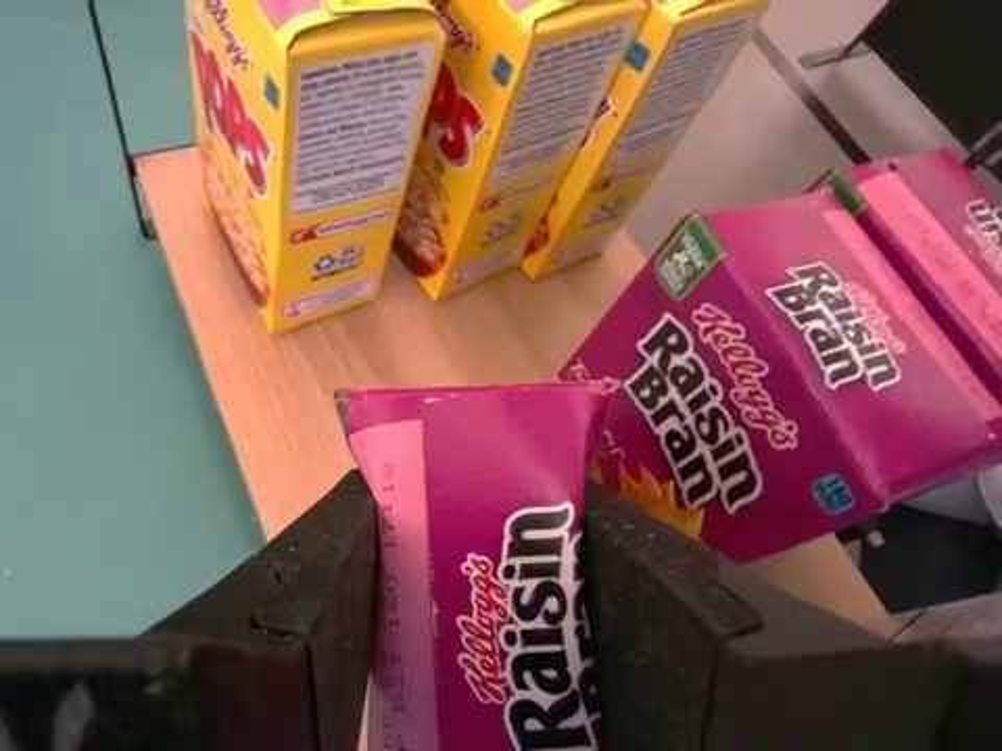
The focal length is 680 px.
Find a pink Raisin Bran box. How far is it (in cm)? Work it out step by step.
Pixel: (802, 407)
Opposite edges: (705, 214), (838, 527)
Span in pixels = √((838 − 705)² + (527 − 214)²) = 340 px
Actual span ≈ 6.8 cm
Depth = focal length × actual span / span in pixels = 680 × 6.8 / 340 = 13.6 cm
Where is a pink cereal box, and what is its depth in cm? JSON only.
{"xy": [988, 282], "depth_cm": 14.9}
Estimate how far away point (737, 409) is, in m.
0.144
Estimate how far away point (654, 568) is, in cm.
7.1
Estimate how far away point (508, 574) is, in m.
0.087
